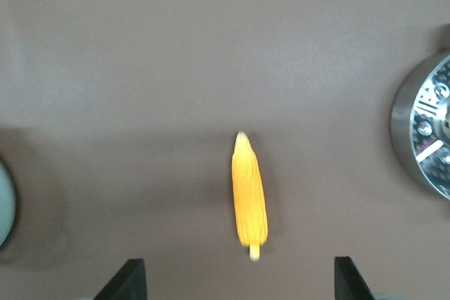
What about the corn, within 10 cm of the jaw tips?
no
